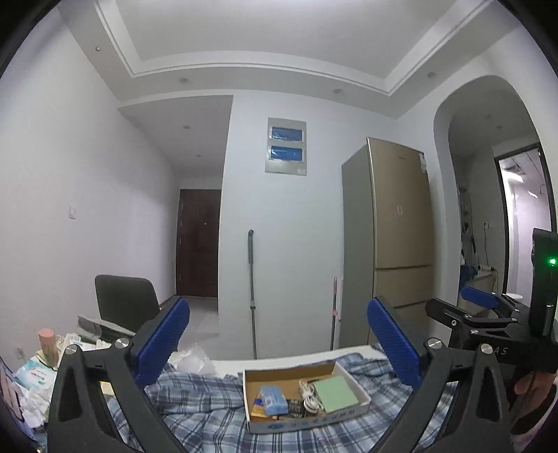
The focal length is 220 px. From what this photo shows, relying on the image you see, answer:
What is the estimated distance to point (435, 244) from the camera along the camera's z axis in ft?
4.612

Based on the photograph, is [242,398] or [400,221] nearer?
[242,398]

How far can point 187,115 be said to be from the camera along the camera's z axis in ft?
6.186

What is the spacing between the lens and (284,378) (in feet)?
1.457

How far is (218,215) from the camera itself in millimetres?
4078

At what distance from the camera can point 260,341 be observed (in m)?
1.476

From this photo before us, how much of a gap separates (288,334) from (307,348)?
20.8cm

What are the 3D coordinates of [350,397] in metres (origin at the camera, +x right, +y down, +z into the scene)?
(0.143, 0.325, 0.320)

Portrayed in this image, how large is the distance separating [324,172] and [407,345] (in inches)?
67.14

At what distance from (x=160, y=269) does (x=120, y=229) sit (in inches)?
55.56

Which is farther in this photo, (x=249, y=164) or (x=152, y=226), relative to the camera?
(x=152, y=226)

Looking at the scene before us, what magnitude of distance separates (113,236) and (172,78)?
1686mm

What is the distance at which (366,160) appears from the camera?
1.229 metres

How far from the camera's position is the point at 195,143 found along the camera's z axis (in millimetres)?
2618

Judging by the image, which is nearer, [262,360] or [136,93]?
[262,360]

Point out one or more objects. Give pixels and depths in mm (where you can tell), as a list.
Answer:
- white cable (309, 396)
- open cardboard box (361, 396): 329 mm
- dark door (197, 244): 4003 mm
- light blue pack (274, 399): 315 mm
- crumpled clear bag (190, 361)
- blue plaid cloth (206, 411): 286 mm

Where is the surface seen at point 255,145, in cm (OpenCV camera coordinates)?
(-18.8, -71.1, 158.7)

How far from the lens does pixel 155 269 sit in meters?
2.959
